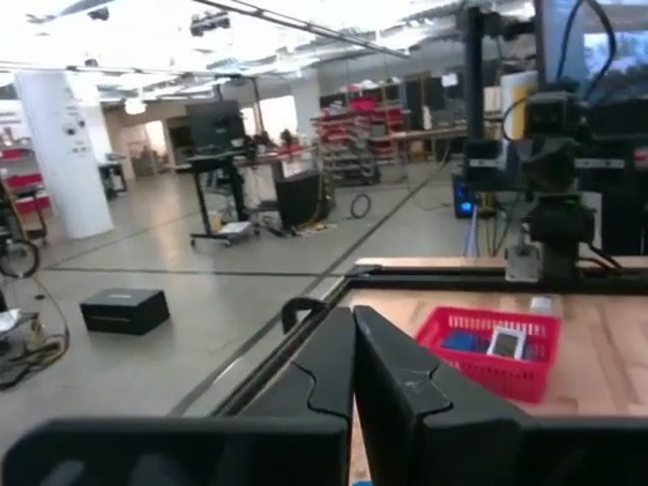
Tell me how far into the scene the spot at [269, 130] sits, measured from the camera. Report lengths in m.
5.72 metres
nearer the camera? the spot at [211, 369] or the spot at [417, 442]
The spot at [417, 442]
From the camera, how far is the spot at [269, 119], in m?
5.70 metres
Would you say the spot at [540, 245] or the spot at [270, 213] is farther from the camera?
The spot at [270, 213]
